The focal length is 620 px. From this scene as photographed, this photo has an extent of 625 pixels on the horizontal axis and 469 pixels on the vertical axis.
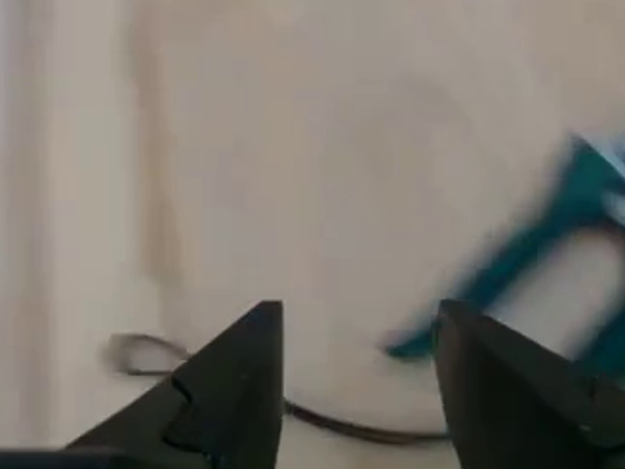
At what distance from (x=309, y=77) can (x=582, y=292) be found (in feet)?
0.393

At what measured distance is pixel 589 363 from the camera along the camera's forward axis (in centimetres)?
17.5

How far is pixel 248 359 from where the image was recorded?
3.14 inches

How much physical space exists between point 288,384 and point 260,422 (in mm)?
117

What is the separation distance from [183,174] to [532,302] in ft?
0.418

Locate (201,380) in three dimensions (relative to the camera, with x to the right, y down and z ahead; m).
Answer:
(-0.013, 0.017, 0.074)

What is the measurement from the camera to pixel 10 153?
9.43 inches

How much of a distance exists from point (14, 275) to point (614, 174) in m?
0.209

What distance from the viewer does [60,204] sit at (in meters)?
0.231

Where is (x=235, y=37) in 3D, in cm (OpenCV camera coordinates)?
(-3.1, -7.8, 24.1)

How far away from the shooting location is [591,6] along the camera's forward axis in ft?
0.725

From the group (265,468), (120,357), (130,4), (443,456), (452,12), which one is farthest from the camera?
(130,4)

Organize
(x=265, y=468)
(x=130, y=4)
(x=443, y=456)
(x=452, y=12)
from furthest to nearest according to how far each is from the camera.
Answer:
(x=130, y=4) > (x=452, y=12) > (x=443, y=456) > (x=265, y=468)

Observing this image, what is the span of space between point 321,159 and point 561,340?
0.320ft

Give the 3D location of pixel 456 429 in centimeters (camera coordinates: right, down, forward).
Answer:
(2.2, 3.0, 9.5)

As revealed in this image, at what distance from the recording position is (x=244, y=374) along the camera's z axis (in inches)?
2.95

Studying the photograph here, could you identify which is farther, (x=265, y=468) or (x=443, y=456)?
(x=443, y=456)

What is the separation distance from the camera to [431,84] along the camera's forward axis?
22.1 centimetres

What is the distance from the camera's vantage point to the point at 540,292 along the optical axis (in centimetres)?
19.1

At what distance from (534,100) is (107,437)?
7.57 inches

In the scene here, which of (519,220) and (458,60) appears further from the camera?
(458,60)

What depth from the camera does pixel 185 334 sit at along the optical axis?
0.205 meters
